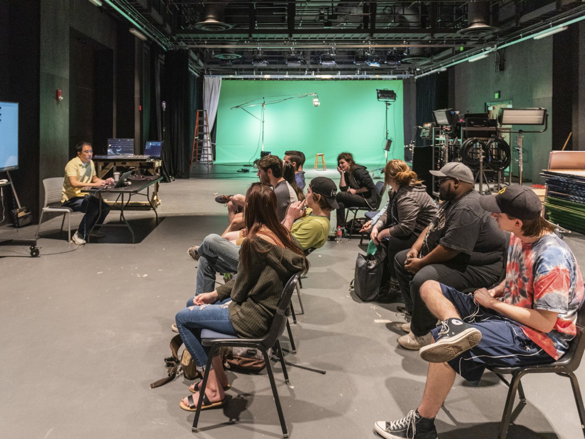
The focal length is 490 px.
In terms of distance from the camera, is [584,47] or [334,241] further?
[584,47]

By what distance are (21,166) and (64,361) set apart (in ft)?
16.0

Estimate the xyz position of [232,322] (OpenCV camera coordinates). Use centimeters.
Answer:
(-26, 45, 214)

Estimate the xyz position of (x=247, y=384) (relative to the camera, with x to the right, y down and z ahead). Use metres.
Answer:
(-0.24, 0.87, 2.58)

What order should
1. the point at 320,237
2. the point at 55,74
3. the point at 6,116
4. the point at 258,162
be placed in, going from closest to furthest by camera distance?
the point at 320,237
the point at 258,162
the point at 6,116
the point at 55,74

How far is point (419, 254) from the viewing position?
3322mm

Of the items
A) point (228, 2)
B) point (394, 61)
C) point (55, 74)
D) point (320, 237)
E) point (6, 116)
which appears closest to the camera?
point (320, 237)

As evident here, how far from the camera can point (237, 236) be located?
3381 millimetres

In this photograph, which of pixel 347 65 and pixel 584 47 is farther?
pixel 347 65

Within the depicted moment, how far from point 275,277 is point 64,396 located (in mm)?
1251

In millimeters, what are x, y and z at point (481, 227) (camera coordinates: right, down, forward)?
(1097, 45, 2830)

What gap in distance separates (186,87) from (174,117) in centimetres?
94

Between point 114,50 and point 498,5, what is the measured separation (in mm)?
8293

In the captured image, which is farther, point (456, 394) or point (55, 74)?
point (55, 74)

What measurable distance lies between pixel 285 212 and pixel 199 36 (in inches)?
381

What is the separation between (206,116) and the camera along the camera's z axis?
693 inches

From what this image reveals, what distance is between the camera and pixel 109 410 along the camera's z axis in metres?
2.29

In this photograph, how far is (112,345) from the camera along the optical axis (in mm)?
3023

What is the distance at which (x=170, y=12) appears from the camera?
425 inches

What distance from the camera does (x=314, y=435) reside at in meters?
2.12

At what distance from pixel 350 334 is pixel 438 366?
4.34ft

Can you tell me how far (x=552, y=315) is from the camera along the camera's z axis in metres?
1.83

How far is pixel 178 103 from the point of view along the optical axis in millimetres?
13180
